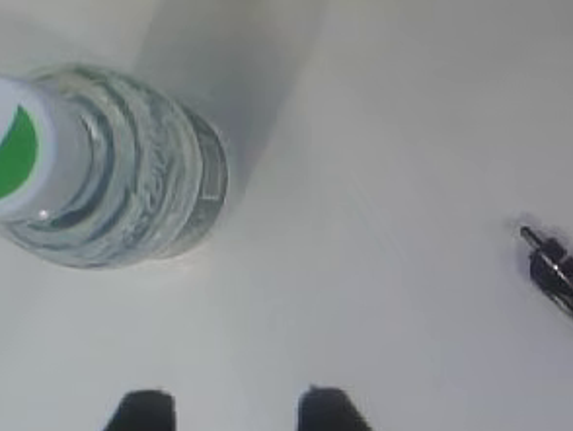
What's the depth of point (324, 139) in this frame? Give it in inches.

I'd estimate 15 in.

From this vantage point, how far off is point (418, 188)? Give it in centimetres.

Its depth is about 37 cm.

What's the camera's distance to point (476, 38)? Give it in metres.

It's roughly 0.37 m from the lens.

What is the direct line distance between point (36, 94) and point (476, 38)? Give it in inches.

Around 8 in.

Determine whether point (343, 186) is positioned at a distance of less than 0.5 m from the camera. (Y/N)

Y.

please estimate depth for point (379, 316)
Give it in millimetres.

370 mm, roughly.

